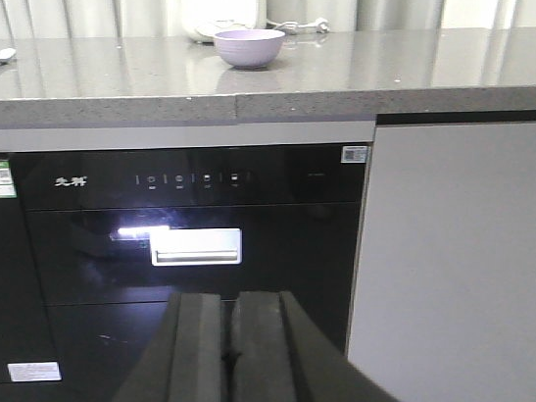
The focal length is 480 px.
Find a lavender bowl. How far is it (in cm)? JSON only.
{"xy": [245, 48], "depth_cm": 86.5}
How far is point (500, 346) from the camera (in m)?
1.008
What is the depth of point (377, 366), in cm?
102.4
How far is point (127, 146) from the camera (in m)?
0.794
